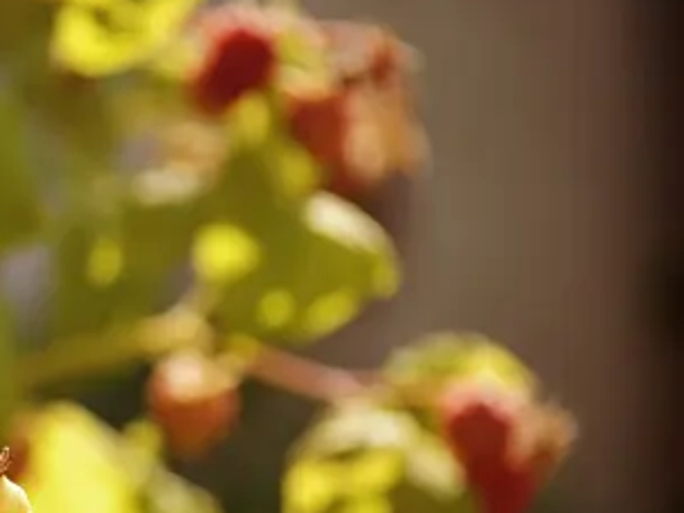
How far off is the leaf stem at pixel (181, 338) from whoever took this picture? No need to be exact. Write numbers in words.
fifty-four centimetres

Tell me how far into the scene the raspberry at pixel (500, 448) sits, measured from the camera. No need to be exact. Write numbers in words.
fifty-one centimetres

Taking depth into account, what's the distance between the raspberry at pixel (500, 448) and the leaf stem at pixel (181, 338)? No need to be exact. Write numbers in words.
seven centimetres

